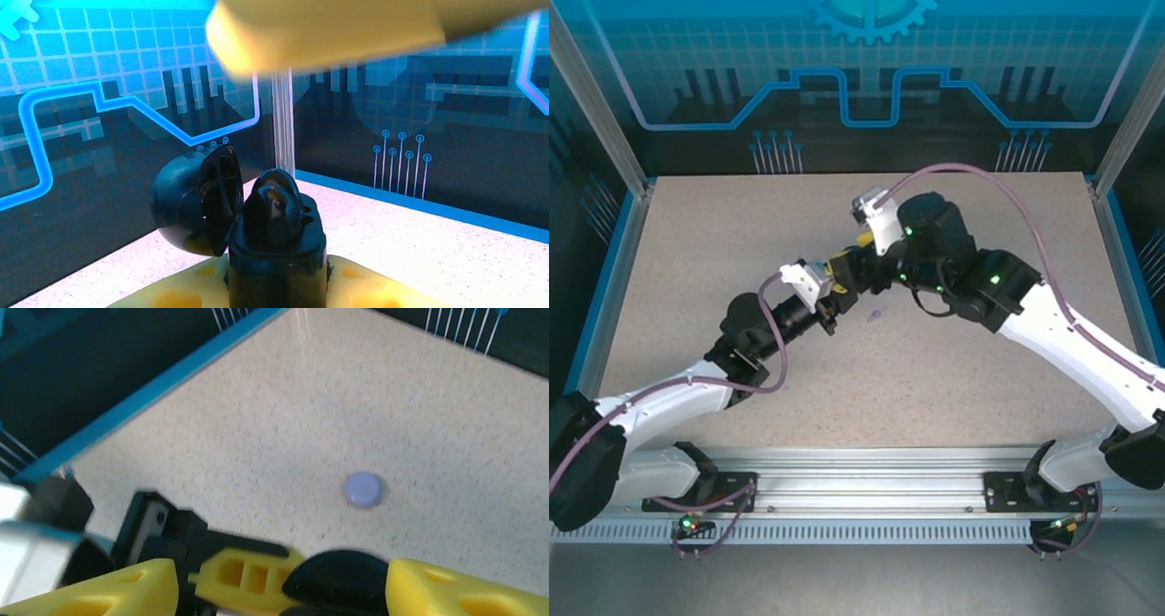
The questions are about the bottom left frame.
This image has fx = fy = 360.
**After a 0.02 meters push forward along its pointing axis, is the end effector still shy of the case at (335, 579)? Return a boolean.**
True

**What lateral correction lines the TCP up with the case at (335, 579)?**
Right: 0.021 meters.

